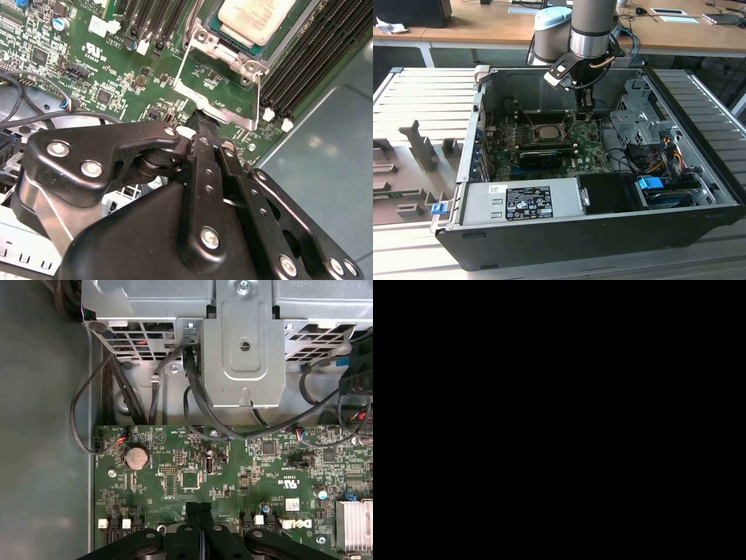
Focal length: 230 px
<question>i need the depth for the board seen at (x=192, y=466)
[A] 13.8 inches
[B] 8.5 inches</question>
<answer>[B] 8.5 inches</answer>
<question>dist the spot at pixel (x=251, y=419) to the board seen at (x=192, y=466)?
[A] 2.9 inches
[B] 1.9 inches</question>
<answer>[A] 2.9 inches</answer>
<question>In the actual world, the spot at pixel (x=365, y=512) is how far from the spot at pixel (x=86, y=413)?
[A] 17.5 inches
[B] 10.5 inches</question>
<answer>[B] 10.5 inches</answer>
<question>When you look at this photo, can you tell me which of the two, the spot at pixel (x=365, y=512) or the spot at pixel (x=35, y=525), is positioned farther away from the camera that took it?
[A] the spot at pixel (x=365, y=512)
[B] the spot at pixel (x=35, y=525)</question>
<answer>[A] the spot at pixel (x=365, y=512)</answer>
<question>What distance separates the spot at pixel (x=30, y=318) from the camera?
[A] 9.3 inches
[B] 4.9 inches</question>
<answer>[B] 4.9 inches</answer>
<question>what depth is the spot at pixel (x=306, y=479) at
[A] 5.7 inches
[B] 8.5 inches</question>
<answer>[B] 8.5 inches</answer>
